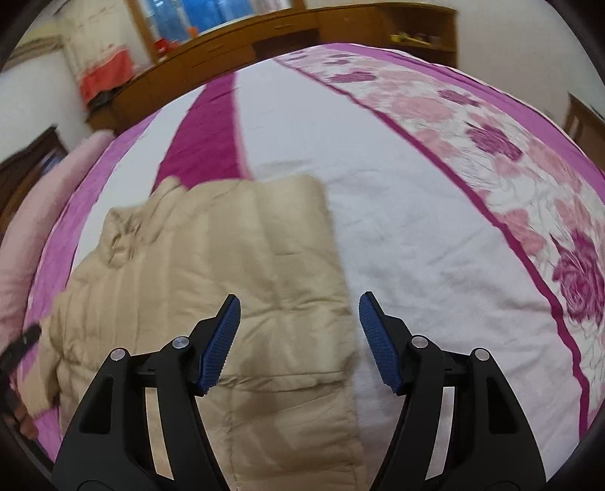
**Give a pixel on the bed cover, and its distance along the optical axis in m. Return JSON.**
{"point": [397, 211], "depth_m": 0.192}

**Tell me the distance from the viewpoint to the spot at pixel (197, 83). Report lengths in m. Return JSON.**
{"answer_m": 1.429}

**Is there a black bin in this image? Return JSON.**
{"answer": false}

